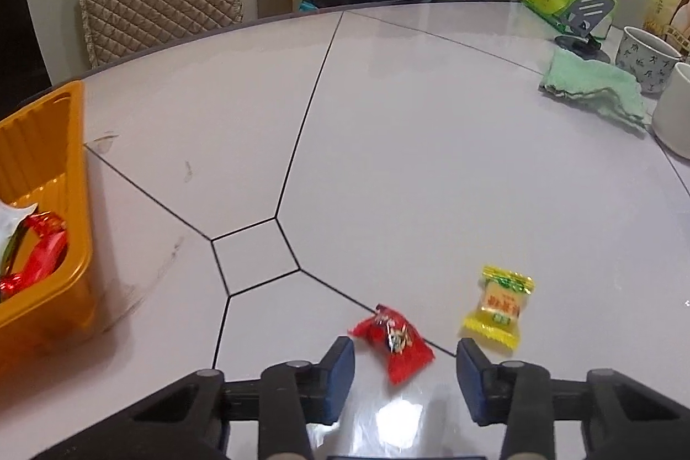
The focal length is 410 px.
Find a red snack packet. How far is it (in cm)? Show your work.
Location: (388, 331)
Opposite edges: (370, 317), (416, 371)
Apparent size = sqrt((416 - 370)^2 + (371 - 317)^2) = 71 px
Physical size: about 3.5 cm
Distance = focal length * physical size / apparent size = 410 * 3.5 / 71 = 20.2 cm
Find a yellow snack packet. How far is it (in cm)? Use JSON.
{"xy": [495, 318], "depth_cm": 21.7}
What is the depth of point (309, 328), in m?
0.214
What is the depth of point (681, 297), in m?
0.256
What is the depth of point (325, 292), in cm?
22.9
